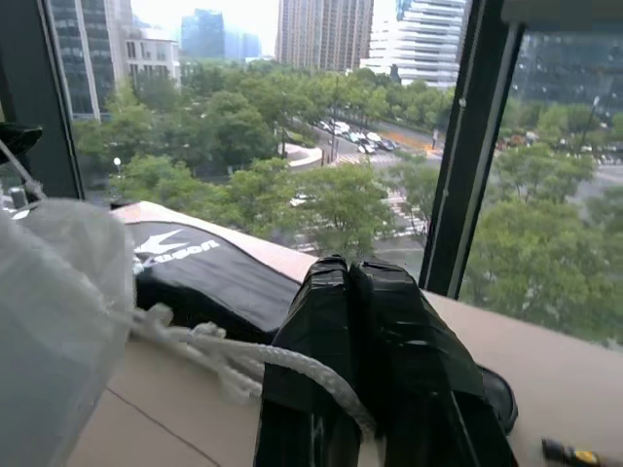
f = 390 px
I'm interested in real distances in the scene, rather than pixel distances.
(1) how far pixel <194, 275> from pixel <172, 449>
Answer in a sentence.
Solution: Measured point to point, pixel <194, 275> and pixel <172, 449> are 221 millimetres apart.
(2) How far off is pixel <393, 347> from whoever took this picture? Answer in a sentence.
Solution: The distance from the camera to pixel <393, 347> is 61 millimetres.
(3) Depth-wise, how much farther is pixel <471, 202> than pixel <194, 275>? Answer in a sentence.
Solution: Depth-wise, pixel <471, 202> exceeds pixel <194, 275> by 198 millimetres.
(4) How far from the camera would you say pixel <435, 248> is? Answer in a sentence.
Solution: Pixel <435, 248> is at a depth of 755 millimetres.
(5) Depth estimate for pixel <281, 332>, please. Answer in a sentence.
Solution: Relative to the camera, pixel <281, 332> sits at a depth of 69 millimetres.
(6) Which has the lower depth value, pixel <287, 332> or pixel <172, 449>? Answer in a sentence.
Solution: When pixel <287, 332> and pixel <172, 449> are compared by distance to the camera, the closer is pixel <287, 332>.
